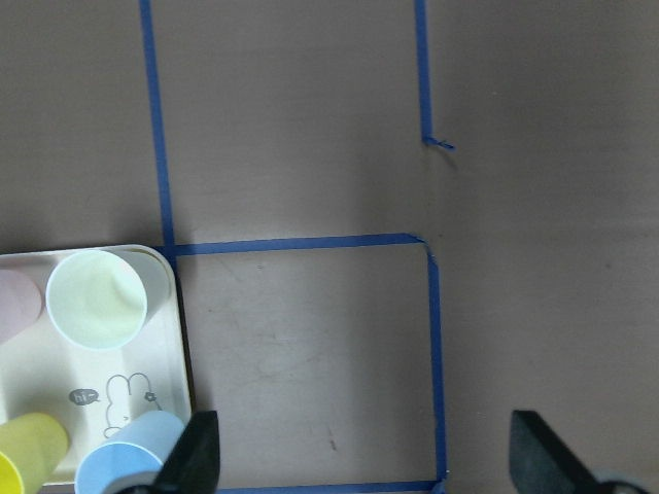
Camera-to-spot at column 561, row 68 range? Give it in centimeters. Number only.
42.0
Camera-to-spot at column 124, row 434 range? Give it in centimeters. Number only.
39.3
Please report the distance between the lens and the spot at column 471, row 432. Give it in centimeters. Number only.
45.5
